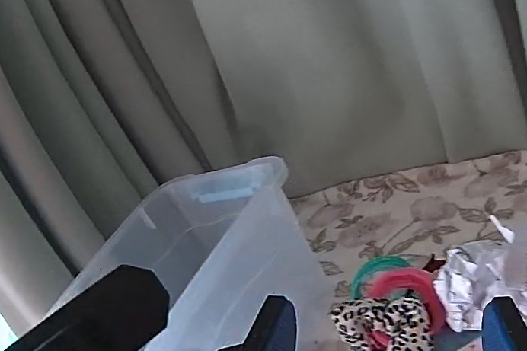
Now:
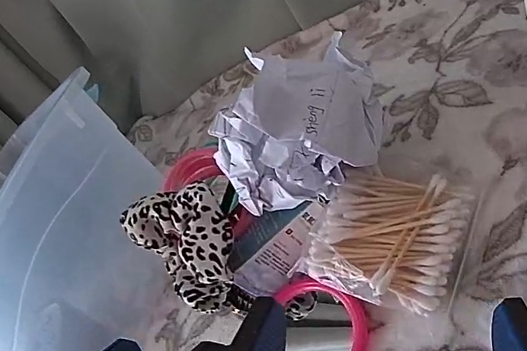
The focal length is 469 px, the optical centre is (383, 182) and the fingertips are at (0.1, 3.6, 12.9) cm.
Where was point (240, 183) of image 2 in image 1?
[456, 307]
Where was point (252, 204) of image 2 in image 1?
[458, 324]
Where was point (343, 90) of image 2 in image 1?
out of view
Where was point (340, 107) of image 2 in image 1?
out of view
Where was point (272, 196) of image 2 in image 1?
[474, 320]
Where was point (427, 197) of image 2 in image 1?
out of view
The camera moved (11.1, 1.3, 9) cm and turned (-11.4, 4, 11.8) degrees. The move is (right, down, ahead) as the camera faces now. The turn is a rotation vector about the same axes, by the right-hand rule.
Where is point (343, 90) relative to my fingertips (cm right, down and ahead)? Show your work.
Same point in image 1: out of view, so can't triangulate
Estimated depth ≈ 22.7 cm
Right of the camera = (x - centre x) × depth / focal length = (343 - 383) × 22.7 / 469 = -1.9 cm
Down from the camera = (y - centre y) × depth / focal length = (90 - 182) × 22.7 / 469 = -4.5 cm
From the fingertips = (right, down, depth) - fingertips = (-1.9, -4.5, 22.7) - (0.1, 3.6, 12.9) = (-2.0, -8.1, 9.8) cm
If I closed now, would that point be between the fingertips? no
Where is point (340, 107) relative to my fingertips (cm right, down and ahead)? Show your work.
Same point in image 1: out of view, so can't triangulate
Estimated depth ≈ 22.3 cm
Right of the camera = (x - centre x) × depth / focal length = (340 - 383) × 22.3 / 469 = -2.0 cm
Down from the camera = (y - centre y) × depth / focal length = (107 - 182) × 22.3 / 469 = -3.6 cm
From the fingertips = (right, down, depth) - fingertips = (-2.0, -3.6, 22.3) - (0.1, 3.6, 12.9) = (-2.1, -7.2, 9.4) cm
If I closed now, would that point be between the fingertips? no
